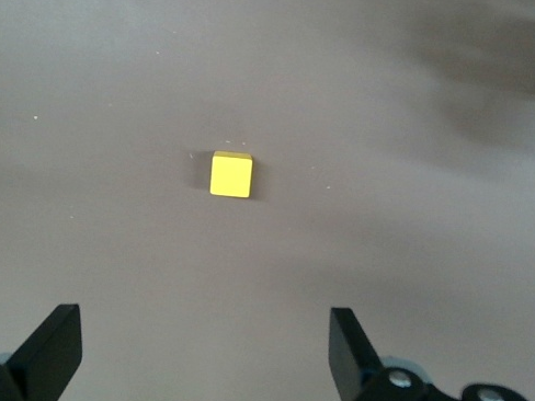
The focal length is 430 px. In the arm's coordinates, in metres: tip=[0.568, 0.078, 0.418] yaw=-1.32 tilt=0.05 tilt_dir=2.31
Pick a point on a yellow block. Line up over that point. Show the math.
Yellow block: at (230, 178)
Where the gripper would land: (238, 169)
Gap right in the picture ≈ -0.010 m
Gap up in the picture ≈ -0.010 m
Picture right, in the arm's axes = (cos(yaw), sin(yaw)) = (cos(-1.32), sin(-1.32)) = (0.248, -0.969)
Picture up, in the arm's axes = (-sin(yaw), cos(yaw)) = (0.969, 0.248)
Move = gap right × picture right + gap up × picture up = -0.010 × (0.248, -0.969) + (-0.010) × (0.969, 0.248) = (-0.012, 0.007) m
New position = tip + move = (0.568, 0.078) + (-0.012, 0.007) = (0.556, 0.085) m
Distance to move = √((-0.012)² + 0.007²) = 0.014 m
Lined up before moving (within 0.02 m)? 0.014 < 0.02, so yes
